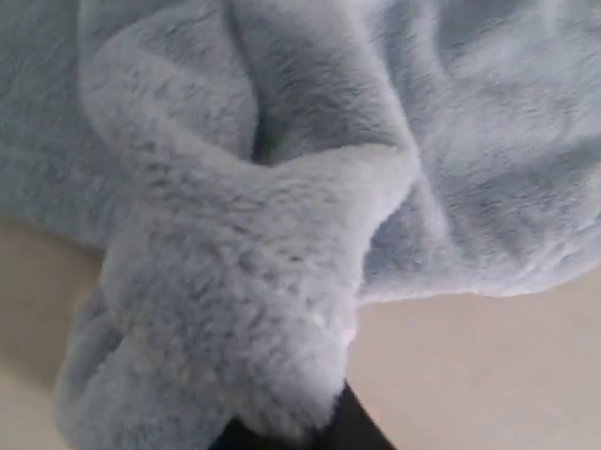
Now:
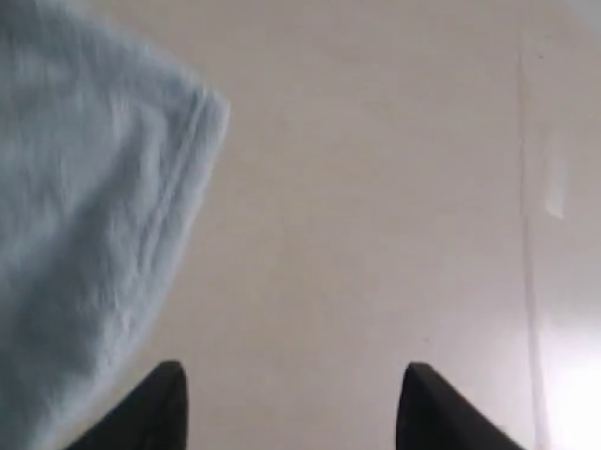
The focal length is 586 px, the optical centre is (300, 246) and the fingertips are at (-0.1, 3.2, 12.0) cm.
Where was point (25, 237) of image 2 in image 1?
[528, 129]
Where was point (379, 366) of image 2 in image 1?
out of view
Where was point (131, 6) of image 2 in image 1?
out of view
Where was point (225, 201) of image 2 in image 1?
out of view
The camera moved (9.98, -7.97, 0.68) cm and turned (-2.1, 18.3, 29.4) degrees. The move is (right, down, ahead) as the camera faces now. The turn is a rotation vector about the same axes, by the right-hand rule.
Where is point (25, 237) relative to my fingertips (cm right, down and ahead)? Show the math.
Match in image 1: (528, 129)
Lens distortion: small
With the camera's turn undone = (528, 129) rotated by (2.1, -18.3, -29.4) degrees = (252, 66)
Parallax in x = 252 - 25 = 227 px
Pixels from centre = 252 - 300 = -48 px
Depth = (focal length * move right - pixels from centre * move ahead) / parallax = (586 * 9.98 - (-48) * 0.68) / 227 = (5848.28 - (-32.64)) / 227 = 5880.92 / 227 = 25.9 cm
Right of the camera ≈ -12.0 cm
Down from the camera ≈ -0.4 cm
From the fingertips = (right, down, depth) - fingertips = (-12.0, -0.4, 25.9) - (-0.1, 3.2, 12.0) = (-11.9, -3.6, 13.9) cm
Between the fingers? no
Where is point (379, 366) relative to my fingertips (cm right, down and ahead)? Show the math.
Match in image 1: out of view, so can't triangulate
Depth by eye ≈ 35.8 cm
Right of the camera = (x - centre x) * depth / focal length = (379 - 300) * 35.8 / 586 = 4.8 cm
Down from the camera = (y - centre y) * depth / focal length = (366 - 246) * 35.8 / 586 = 7.3 cm
From the fingertips = (right, down, depth) - fingertips = (4.8, 7.3, 35.8) - (-0.1, 3.2, 12.0) = (4.9, 4.1, 23.8) cm
Between the fingers? no
